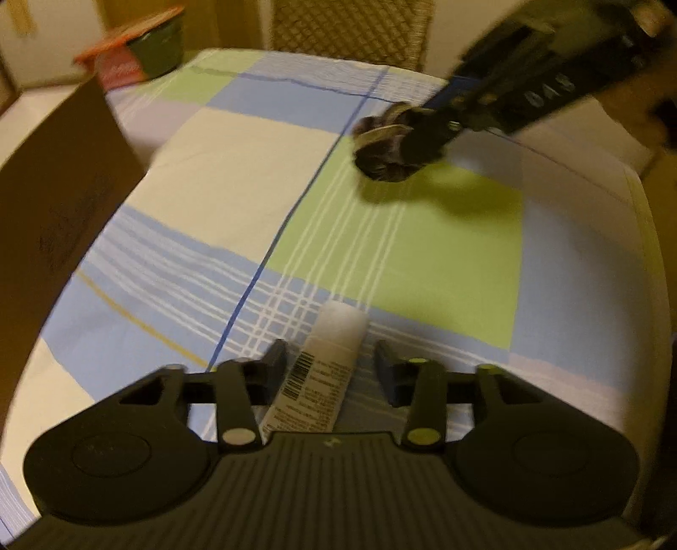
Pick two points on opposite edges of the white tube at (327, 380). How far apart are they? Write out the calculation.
Physical span: about 3.2 cm
Edges: (295, 363), (346, 390)
Span in the image = sqrt((346 - 295)^2 + (390 - 363)^2) = 58 px
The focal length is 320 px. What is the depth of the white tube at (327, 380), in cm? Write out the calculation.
Depth = focal length * physical span / span in the image = 320 * 3.2 / 58 = 17.7 cm
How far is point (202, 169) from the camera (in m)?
0.252
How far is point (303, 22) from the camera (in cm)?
63.3
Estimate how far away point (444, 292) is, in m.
0.196
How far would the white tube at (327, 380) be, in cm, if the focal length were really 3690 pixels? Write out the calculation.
Depth = focal length * physical span / span in the image = 3690 * 3.2 / 58 = 203.6 cm
